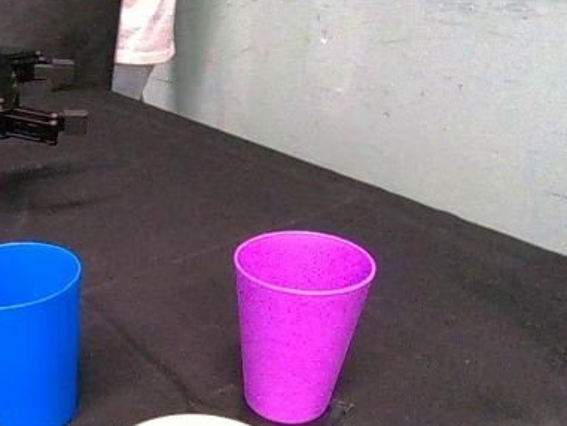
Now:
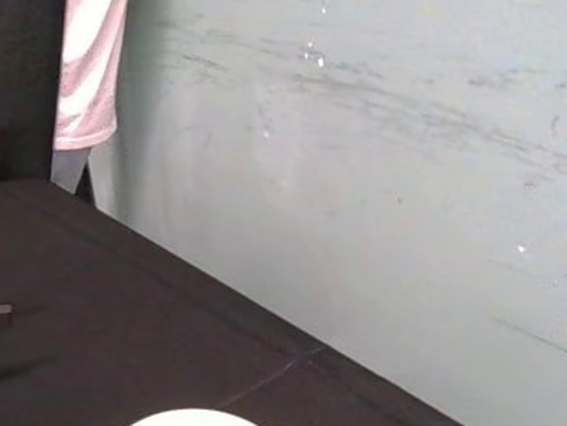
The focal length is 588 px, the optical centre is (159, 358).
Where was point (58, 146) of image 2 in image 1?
[120, 59]
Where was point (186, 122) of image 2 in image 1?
[243, 43]
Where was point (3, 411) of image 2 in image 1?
[74, 226]
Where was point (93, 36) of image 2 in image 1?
out of view
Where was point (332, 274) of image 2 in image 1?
[387, 176]
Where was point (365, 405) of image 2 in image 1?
[423, 227]
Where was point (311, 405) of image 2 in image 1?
[370, 226]
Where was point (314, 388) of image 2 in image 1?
[373, 215]
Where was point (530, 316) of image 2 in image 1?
out of view
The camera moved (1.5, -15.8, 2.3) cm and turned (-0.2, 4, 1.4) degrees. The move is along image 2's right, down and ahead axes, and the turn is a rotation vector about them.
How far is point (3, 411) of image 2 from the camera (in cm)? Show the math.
Match in image 1: (74, 226)
Lens distortion: small
Corrected for the turn = (74, 226) rotated by (0.2, -4, -1.4) degrees = (28, 225)
Shift in y = 225 - 411 = -186 px
Pixels from centre = 225 - 358 = -133 px
Depth = (focal length * move down - pixels from centre * move ahead) / shift = (588 * (-15.8) - (-133) * 2.3) / (-186) = (-9290.4 - (-305.9)) / (-186) = -8984.5 / (-186) = 48.3 cm
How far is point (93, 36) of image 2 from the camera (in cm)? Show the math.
Match in image 1: out of view, so can't triangulate
Estimated depth ≈ 85.9 cm
